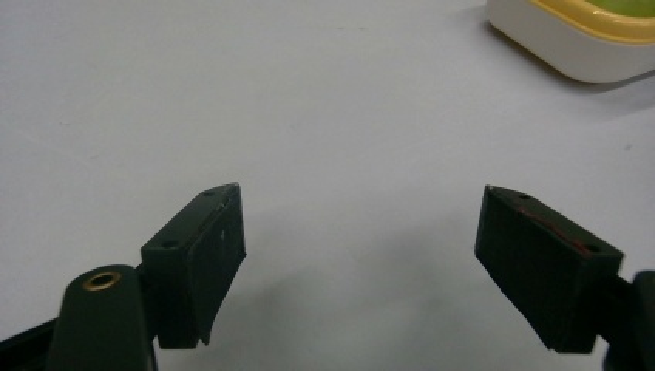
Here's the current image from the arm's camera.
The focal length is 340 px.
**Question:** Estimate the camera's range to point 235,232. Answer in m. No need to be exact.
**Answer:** 0.09 m.

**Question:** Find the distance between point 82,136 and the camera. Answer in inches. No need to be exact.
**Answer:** 7 in.

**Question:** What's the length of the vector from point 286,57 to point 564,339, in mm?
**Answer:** 230 mm.

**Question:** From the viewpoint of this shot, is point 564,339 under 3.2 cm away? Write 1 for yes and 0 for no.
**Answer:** 0

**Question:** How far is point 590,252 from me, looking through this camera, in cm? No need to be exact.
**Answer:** 7 cm.

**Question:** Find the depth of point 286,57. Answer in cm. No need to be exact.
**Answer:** 25 cm.

